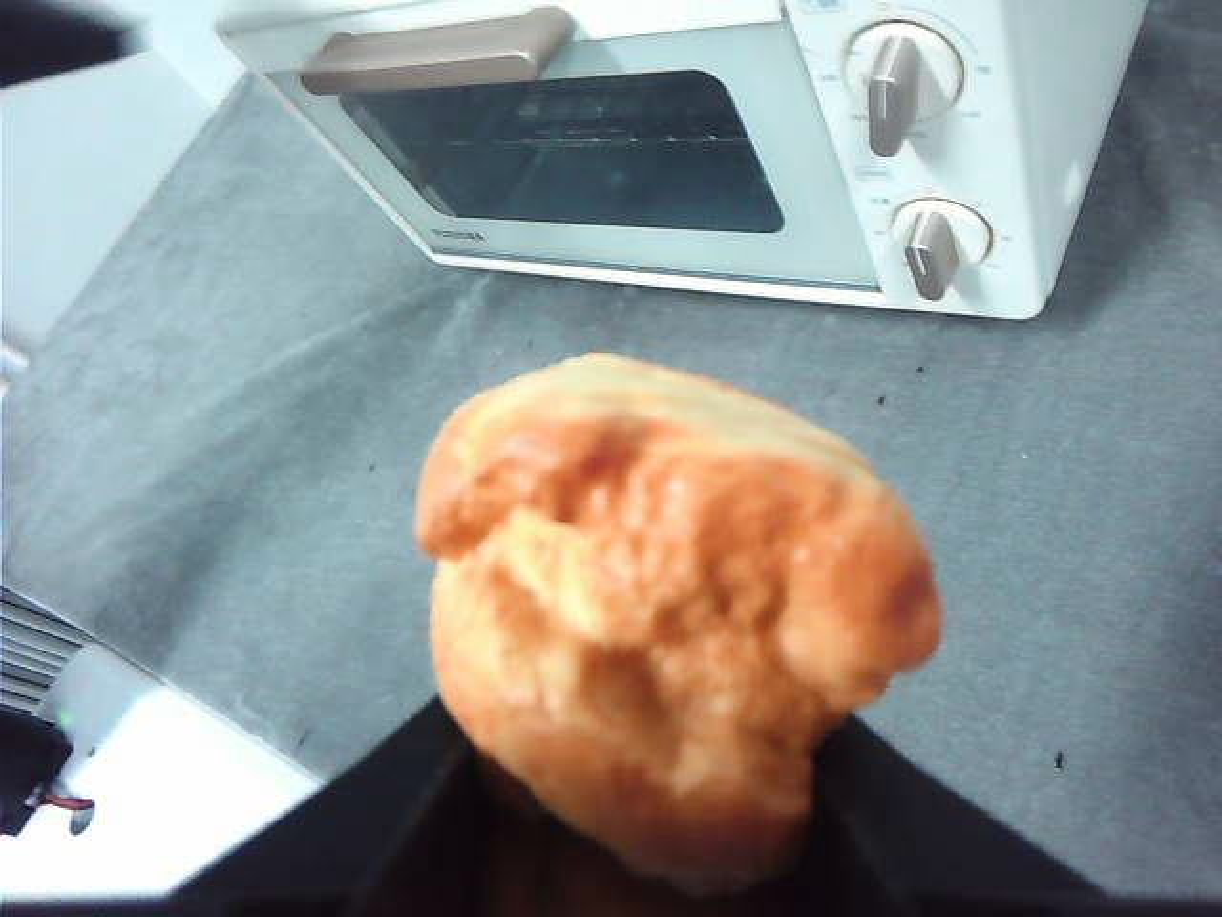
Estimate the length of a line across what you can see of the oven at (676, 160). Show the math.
Physical size ~ 38.3 cm
Edges: (340, 160), (1096, 160)
Apparent size = 1096 - 340 = 756 px
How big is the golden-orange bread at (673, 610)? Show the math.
Physical size ~ 4.8 cm
Edges: (434, 442), (834, 723)
Apparent size = sqrt((834 - 434)**2 + (723 - 442)**2) = 489 px
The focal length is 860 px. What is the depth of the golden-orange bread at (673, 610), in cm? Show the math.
Distance from the camera = focal length * physical size / apparent size = 860 * 4.8 / 489 = 8.4 cm
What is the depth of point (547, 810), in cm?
8.5
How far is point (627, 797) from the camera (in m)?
0.075
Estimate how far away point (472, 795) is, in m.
0.093
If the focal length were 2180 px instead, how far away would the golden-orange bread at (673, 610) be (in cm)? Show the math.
Distance from the camera = focal length * physical size / apparent size = 2180 * 4.8 / 489 = 21.4 cm
